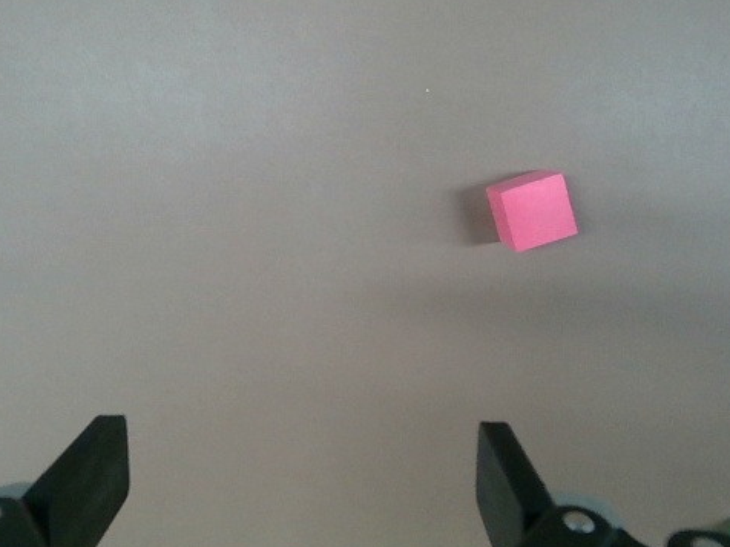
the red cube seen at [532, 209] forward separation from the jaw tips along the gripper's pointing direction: 38.9 centimeters
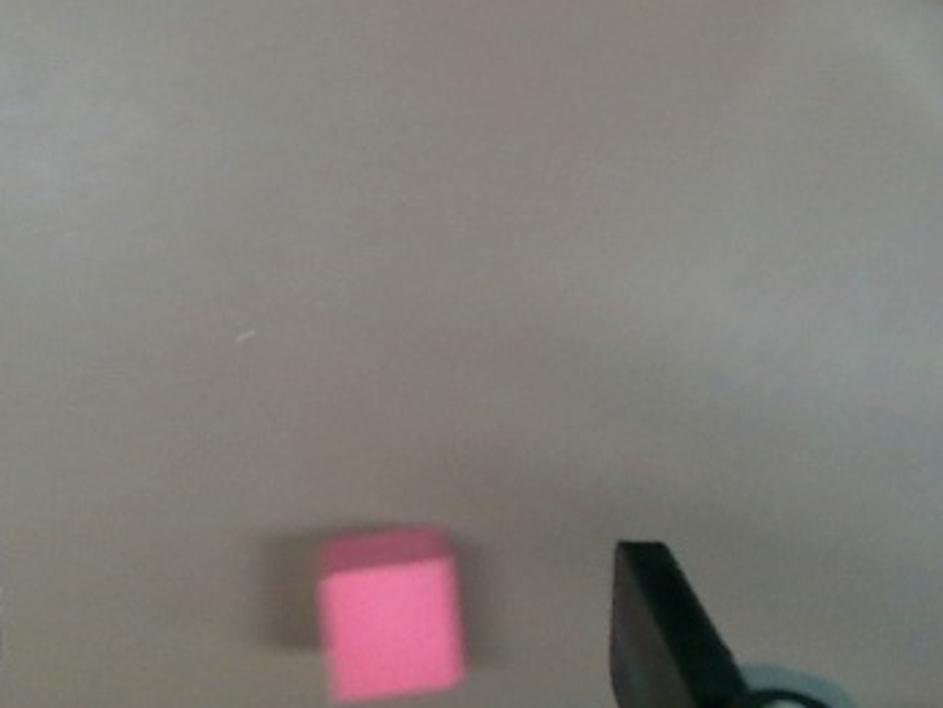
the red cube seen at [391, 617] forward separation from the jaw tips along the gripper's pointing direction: 31.5 centimeters
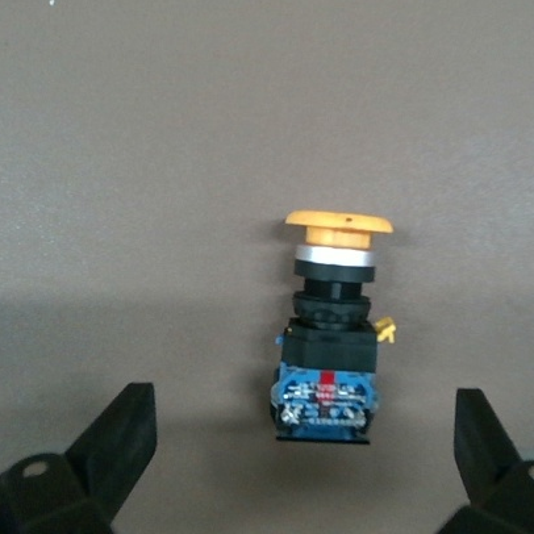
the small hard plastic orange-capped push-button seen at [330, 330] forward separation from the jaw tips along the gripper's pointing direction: 0.5 centimeters
